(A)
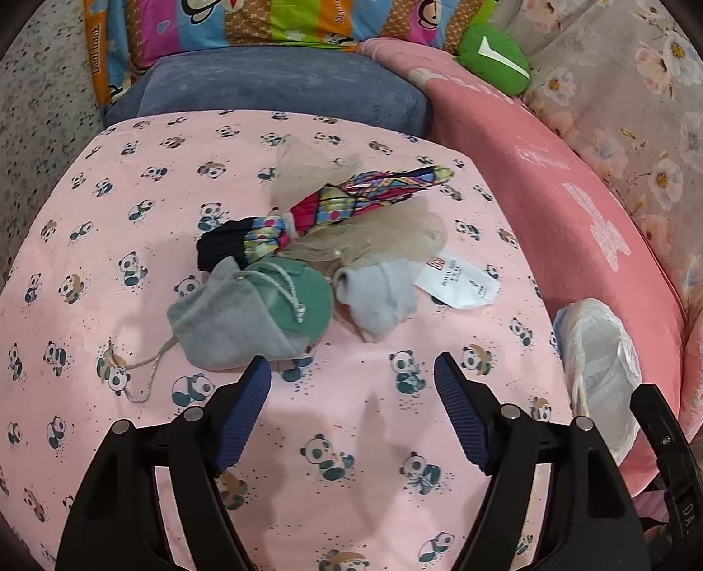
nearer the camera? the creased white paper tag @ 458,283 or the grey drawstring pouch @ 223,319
The grey drawstring pouch.
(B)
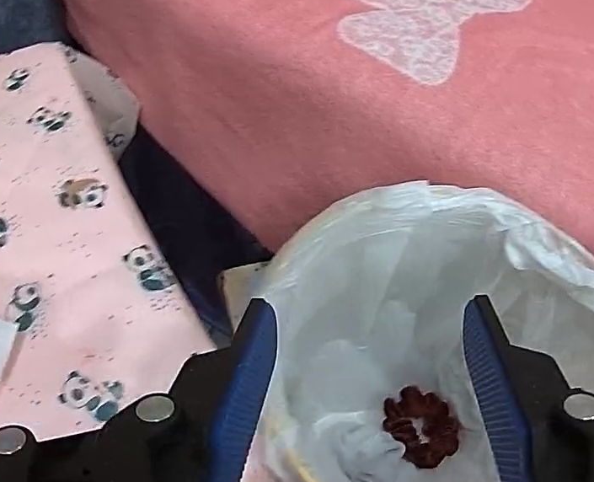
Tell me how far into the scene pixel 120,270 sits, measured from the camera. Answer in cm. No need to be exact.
31 cm.
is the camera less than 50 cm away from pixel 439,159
Yes.
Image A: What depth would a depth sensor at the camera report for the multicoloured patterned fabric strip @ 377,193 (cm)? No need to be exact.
20 cm.
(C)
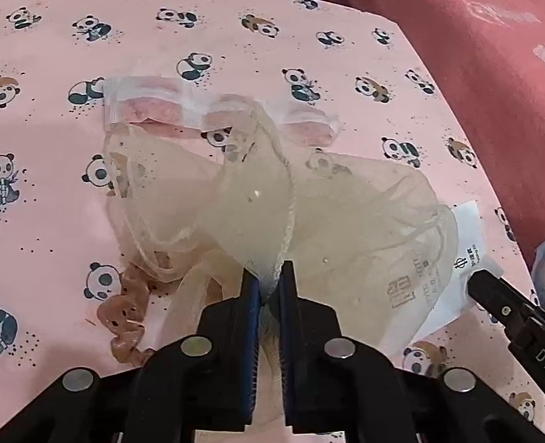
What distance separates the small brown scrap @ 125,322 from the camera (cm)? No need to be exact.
18 cm.
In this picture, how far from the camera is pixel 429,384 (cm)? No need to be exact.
7 cm.
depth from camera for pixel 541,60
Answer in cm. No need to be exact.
41 cm.
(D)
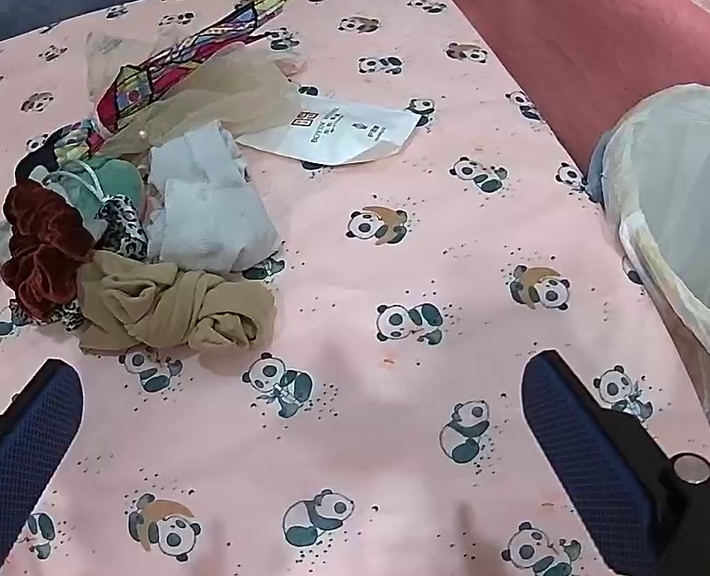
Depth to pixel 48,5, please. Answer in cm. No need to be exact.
56 cm.
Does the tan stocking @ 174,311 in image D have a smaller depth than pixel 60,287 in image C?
No.
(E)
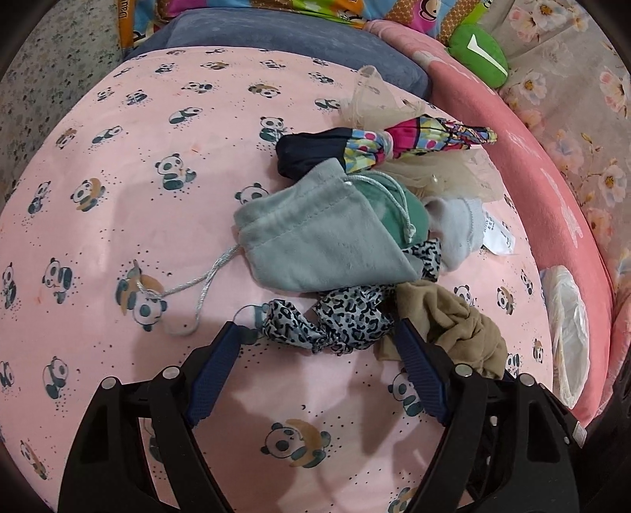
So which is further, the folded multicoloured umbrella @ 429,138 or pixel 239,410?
The folded multicoloured umbrella @ 429,138.
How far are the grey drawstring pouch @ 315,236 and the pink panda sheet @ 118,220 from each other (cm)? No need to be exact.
13 cm.
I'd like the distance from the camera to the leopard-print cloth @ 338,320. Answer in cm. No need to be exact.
12 cm.
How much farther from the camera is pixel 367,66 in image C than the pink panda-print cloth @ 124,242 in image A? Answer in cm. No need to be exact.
14 cm.
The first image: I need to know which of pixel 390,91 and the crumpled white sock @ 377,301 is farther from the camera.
Pixel 390,91.
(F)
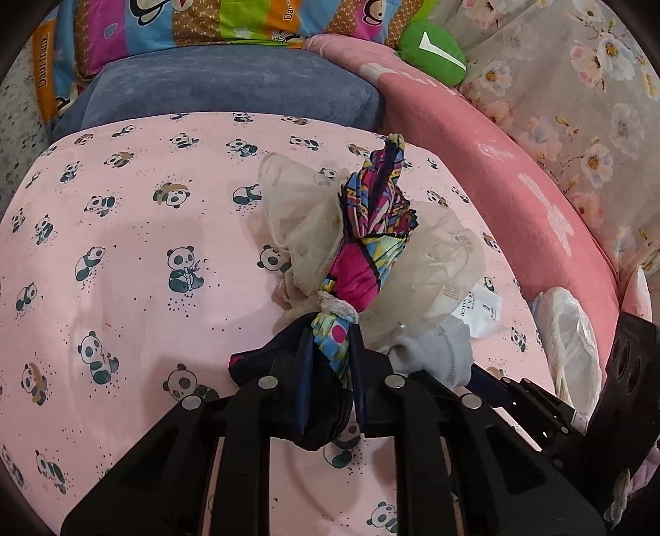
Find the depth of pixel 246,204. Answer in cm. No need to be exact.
20 cm.
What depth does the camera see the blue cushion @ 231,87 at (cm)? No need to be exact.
35 cm.
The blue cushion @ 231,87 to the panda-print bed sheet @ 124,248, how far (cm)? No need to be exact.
38 cm.
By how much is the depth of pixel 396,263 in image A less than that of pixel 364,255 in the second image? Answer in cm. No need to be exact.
18 cm.
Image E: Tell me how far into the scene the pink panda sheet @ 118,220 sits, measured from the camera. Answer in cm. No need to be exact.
12 cm.
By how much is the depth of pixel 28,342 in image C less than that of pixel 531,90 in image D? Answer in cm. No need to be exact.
45 cm.
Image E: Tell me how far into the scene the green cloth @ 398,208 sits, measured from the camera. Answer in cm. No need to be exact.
13 cm.
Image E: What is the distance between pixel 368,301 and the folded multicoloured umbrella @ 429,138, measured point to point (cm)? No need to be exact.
12 cm.
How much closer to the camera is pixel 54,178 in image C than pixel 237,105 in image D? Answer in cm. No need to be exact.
12 cm.
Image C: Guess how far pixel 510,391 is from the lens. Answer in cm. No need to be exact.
22 cm.
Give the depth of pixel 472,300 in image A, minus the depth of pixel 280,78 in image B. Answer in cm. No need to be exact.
-18 cm.
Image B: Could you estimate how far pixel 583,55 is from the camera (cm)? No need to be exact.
45 cm.
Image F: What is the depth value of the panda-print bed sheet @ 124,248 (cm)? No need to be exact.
14 cm.
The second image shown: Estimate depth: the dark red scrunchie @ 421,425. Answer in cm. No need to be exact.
50 cm.
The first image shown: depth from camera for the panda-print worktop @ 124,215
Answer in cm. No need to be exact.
21 cm.
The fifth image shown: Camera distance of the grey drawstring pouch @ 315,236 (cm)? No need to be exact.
12 cm.
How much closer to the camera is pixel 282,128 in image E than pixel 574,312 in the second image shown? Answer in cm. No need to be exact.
15 cm.
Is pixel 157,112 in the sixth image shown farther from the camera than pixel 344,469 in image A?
Yes.
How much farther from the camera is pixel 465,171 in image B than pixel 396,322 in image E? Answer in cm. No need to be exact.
25 cm.
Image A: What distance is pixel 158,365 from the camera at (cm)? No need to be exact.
16 cm.
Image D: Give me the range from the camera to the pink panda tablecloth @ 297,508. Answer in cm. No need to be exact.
24 cm.
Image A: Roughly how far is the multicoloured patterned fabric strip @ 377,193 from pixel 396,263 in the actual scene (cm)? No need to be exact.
6 cm.
